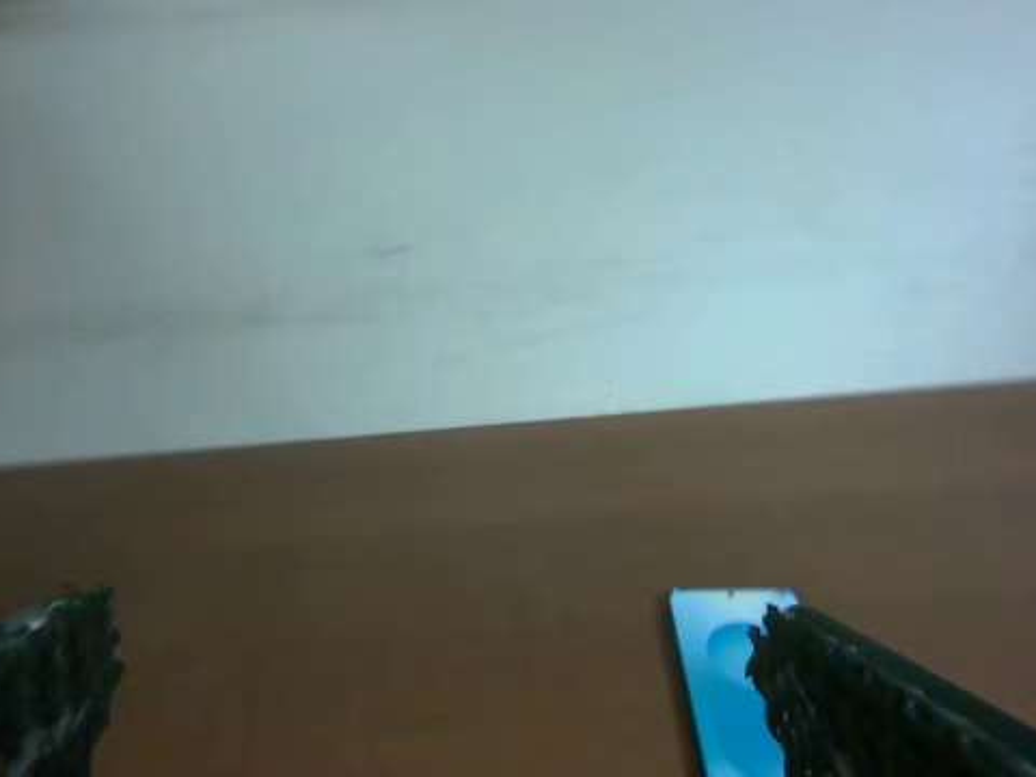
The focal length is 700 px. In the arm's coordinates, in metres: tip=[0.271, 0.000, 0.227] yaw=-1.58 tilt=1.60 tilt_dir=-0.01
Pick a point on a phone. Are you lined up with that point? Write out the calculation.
Phone: at (715, 614)
Where the gripper would land if lowered straight down: below the image
Error right in the image: about 0.126 m
Error up in the image: about 0.242 m
Image right, in the arm's axes = (cos(yaw), sin(yaw)) = (cos(-1.58), sin(-1.58)) = (-0.009, -1.000)
Image up, in the arm's axes = (-sin(yaw), cos(yaw)) = (1.000, -0.009)
Move = error right * image right + error up * image up = 0.126 * (-0.009, -1.000) + 0.242 * (1.000, -0.009) = (0.241, -0.128) m
New position = tip + move = (0.271, 0.000) + (0.241, -0.128) = (0.512, -0.128) m
Length of the move = sqrt(0.241^2 + (-0.128)^2) = 0.273 m
Lined up (within 0.02 m)? 0.273 >= 0.02, so no
